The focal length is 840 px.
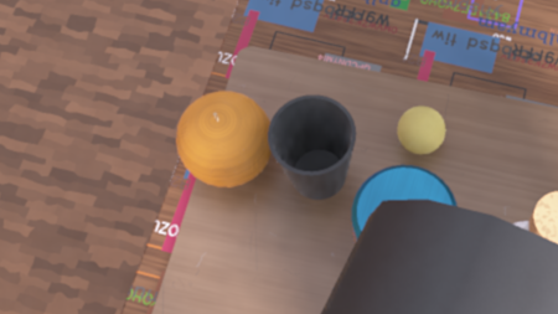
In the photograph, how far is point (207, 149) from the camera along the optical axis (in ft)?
2.14

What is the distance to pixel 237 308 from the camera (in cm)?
66.7

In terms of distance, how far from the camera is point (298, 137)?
26.92 inches

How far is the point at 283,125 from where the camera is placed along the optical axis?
0.66 metres

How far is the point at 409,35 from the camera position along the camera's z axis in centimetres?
75.1

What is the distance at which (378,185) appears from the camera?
57.8 cm

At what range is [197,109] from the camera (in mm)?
665

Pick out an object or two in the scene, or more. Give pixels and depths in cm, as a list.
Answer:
- ball (420, 129): 66.9 cm
- cup (313, 144): 70.2 cm

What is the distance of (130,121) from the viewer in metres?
1.75
